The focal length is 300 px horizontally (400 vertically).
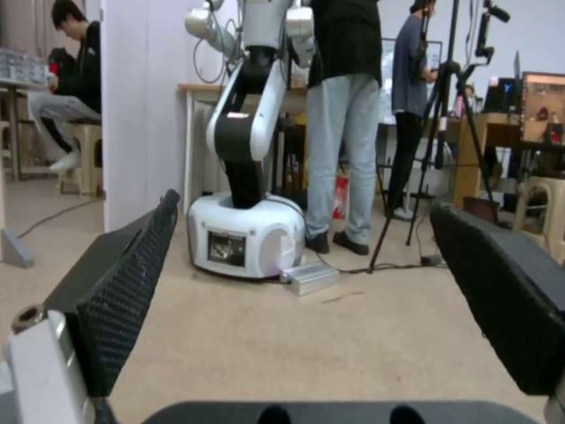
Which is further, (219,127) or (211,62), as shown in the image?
(211,62)

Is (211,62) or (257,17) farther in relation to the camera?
(211,62)

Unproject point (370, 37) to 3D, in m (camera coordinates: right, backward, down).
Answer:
(0.408, -1.369, -0.609)

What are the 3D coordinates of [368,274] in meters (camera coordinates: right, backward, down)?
(0.392, -1.344, 0.215)

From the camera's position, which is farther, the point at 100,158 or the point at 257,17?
the point at 100,158

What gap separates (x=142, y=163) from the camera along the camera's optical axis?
5.538 feet

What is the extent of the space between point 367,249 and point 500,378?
810 millimetres

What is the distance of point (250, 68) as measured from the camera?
1310 mm

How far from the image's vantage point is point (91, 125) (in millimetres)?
2210

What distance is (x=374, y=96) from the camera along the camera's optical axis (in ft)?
4.716

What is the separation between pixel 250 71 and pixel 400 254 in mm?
1060

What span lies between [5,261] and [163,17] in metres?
1.216

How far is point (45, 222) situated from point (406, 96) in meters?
2.442

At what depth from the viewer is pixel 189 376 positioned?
72.1 cm

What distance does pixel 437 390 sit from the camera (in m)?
0.741

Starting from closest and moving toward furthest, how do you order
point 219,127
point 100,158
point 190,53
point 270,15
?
point 219,127 < point 270,15 < point 190,53 < point 100,158

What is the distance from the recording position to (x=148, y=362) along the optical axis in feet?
2.469

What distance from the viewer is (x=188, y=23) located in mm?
1250

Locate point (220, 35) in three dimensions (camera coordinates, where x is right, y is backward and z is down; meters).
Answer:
(-0.281, -1.337, -0.599)

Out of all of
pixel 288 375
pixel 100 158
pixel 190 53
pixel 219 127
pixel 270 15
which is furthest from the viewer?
pixel 100 158

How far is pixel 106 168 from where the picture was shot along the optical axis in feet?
4.837

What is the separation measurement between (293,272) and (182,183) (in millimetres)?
1173

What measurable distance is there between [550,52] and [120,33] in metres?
4.441
